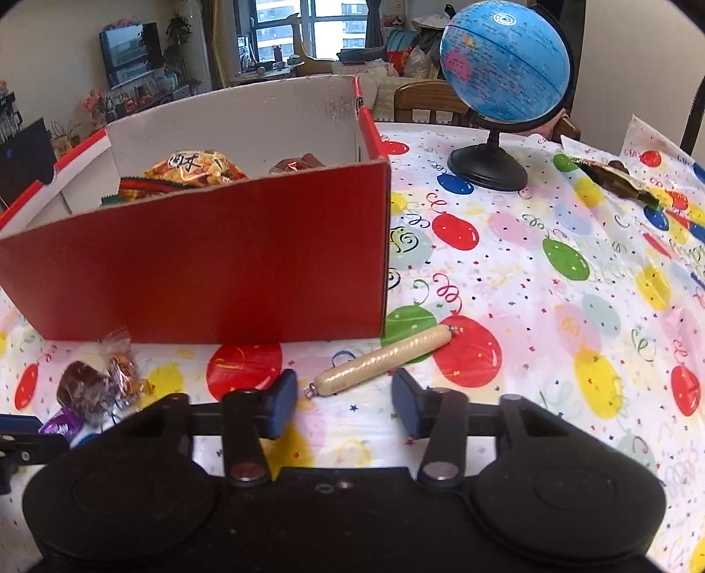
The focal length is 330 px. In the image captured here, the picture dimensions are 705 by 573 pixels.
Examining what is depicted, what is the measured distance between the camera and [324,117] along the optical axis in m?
0.28

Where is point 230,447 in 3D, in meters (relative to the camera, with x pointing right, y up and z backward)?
(-0.026, -0.032, -0.064)

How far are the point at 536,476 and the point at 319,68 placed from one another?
15.404 ft

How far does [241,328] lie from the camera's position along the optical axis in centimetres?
17.6

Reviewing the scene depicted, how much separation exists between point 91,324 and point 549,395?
290 millimetres

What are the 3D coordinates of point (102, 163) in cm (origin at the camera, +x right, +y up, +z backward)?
(-26.4, 14.8, -25.9)

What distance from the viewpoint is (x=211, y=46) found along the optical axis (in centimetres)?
322.1

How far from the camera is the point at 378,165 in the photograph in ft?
0.36

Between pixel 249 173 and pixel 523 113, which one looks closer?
pixel 523 113

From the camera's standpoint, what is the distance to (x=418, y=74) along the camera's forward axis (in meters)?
1.58

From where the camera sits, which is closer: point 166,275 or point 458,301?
point 166,275

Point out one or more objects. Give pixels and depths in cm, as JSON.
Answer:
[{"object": "sausage stick", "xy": [383, 360], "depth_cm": 16.9}, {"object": "desk", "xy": [551, 309], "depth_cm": 19.7}]

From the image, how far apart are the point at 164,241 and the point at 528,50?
308mm

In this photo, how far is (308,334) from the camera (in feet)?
0.60

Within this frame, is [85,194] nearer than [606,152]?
Yes

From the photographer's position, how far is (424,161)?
1.153 feet

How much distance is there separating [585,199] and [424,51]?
1.93 meters

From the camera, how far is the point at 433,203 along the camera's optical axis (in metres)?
0.29
